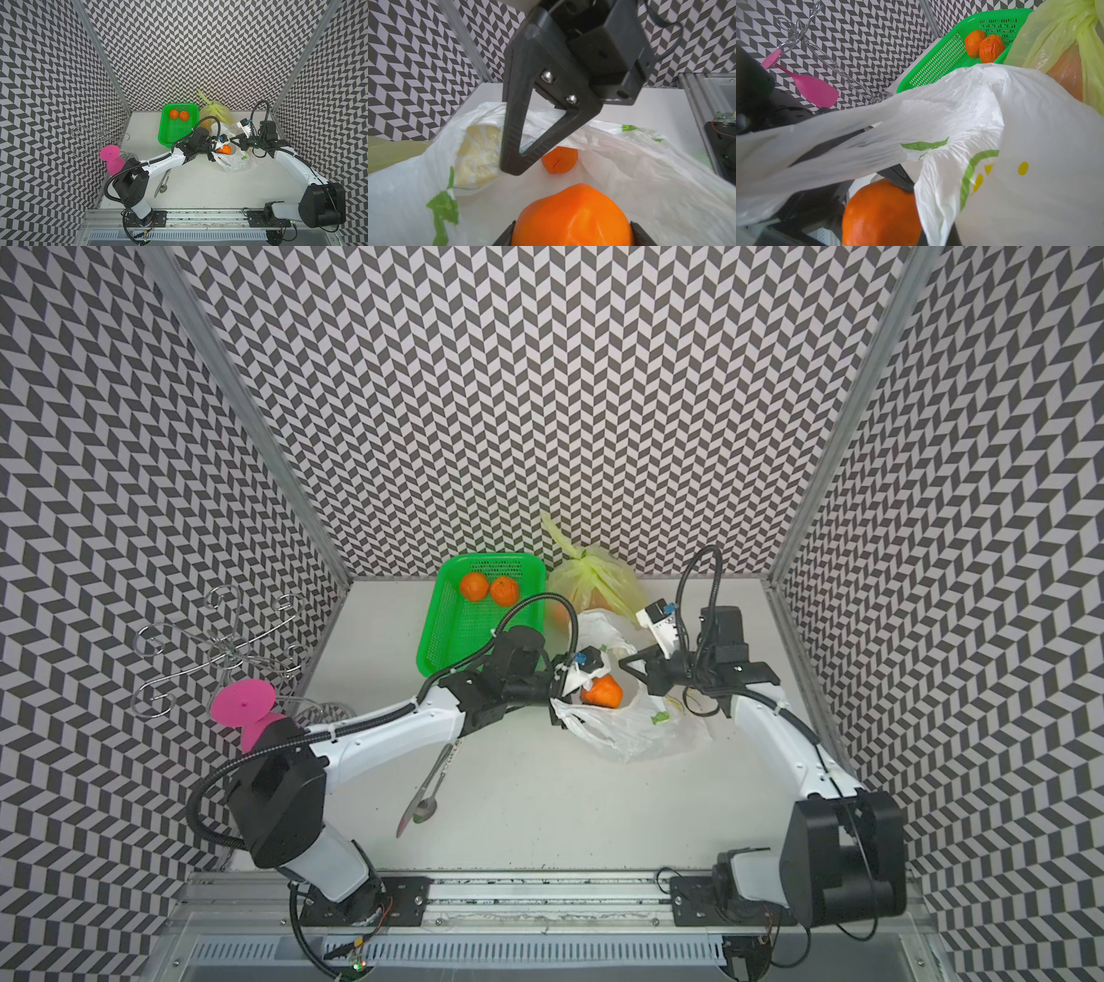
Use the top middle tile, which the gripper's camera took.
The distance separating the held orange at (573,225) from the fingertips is 3 centimetres.
